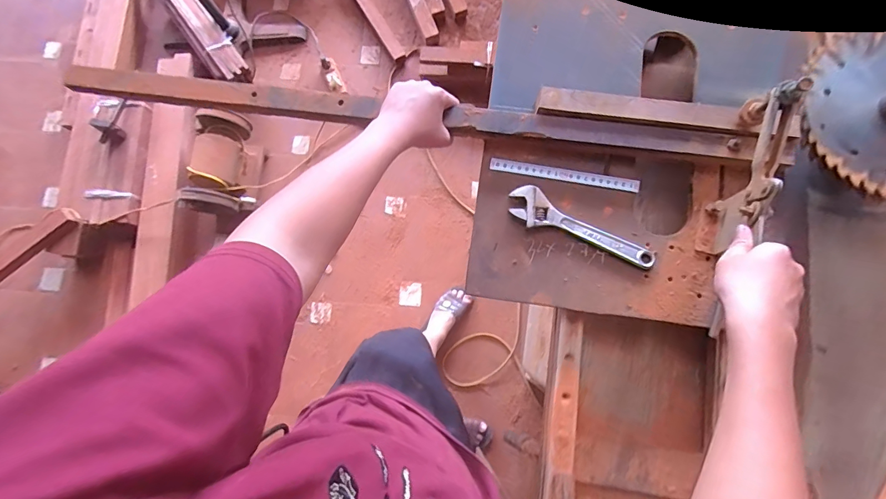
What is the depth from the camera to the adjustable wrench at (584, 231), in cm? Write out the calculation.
Opposite edges: (510, 192), (649, 269)
Actual span across the view ~ 20.6 cm
Span in pixels = sqrt((649 - 510)**2 + (269 - 192)**2) = 159 px
Focal length ~ 400 px
Distance = focal length * actual span / span in pixels = 400 * 20.6 / 159 = 51.8 cm
